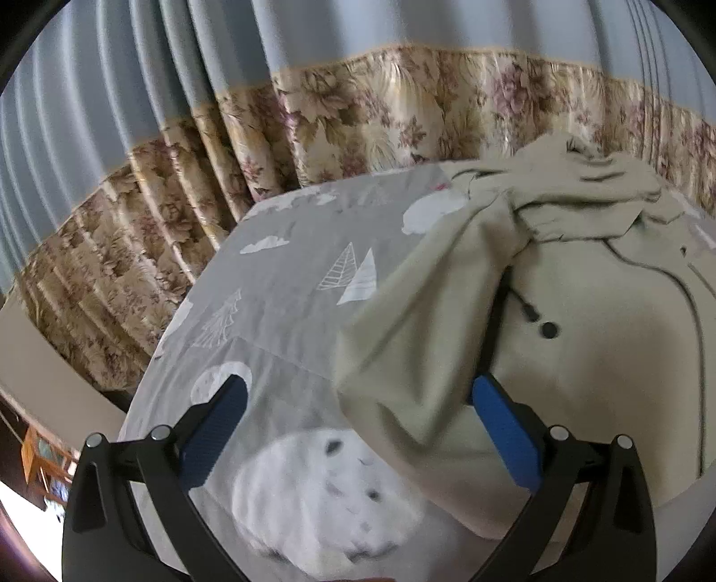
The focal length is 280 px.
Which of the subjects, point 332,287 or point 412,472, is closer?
point 412,472

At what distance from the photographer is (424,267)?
126 mm

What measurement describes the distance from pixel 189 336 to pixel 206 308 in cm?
4.3

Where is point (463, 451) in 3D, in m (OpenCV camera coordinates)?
(0.046, 0.068, 0.099)

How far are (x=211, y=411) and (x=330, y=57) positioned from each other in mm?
616

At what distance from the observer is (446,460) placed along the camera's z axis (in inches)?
3.65

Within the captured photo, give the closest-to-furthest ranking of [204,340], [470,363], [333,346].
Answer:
1. [470,363]
2. [333,346]
3. [204,340]

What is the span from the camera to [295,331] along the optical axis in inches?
8.84

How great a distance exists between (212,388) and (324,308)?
11.9 cm

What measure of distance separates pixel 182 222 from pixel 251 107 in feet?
1.080

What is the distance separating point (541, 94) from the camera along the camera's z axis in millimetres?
435

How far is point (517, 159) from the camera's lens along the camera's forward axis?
0.299m

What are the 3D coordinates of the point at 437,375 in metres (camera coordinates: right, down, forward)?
(0.035, 0.036, 0.115)

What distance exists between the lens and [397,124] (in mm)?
446

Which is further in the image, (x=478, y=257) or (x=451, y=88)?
(x=451, y=88)

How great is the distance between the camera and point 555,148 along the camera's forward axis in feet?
0.974

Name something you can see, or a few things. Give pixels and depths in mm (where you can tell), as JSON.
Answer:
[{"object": "jacket", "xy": [604, 349]}, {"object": "sheet", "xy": [287, 287], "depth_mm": 274}]

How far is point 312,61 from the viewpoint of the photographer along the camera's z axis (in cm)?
39.5
